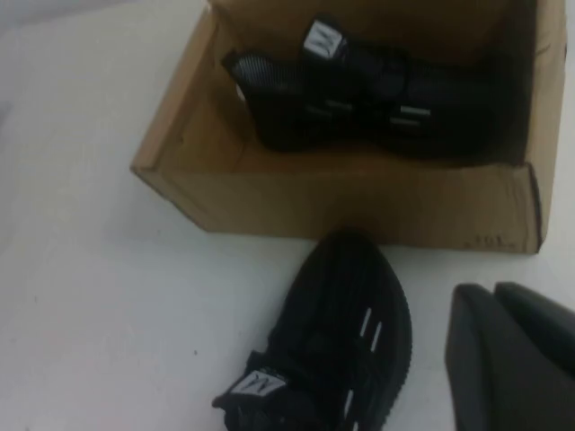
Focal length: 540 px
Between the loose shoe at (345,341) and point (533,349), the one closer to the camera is point (533,349).
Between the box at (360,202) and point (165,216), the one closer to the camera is the box at (360,202).
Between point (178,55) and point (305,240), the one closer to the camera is point (305,240).
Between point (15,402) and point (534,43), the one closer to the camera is point (534,43).
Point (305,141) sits 54.3 cm from the camera.
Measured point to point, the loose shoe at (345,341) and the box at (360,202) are 10.2 cm apart.
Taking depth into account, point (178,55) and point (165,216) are 27.1 cm apart.
